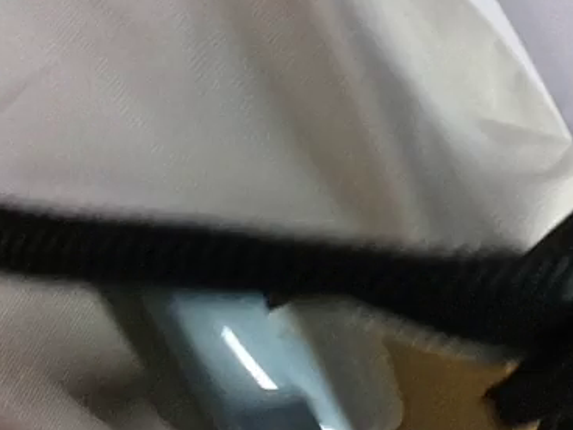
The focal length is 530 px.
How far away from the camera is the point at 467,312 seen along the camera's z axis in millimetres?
47

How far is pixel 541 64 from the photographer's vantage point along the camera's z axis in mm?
454

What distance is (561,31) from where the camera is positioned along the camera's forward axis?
1.373ft

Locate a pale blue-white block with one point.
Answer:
(262, 384)

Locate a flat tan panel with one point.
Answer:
(455, 419)

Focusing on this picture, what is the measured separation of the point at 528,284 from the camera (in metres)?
0.045

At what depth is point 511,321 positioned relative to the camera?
4.8 cm

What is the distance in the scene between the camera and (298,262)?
4.4 centimetres

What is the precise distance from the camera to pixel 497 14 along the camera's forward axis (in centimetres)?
41.2

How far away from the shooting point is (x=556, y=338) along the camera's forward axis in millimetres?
47
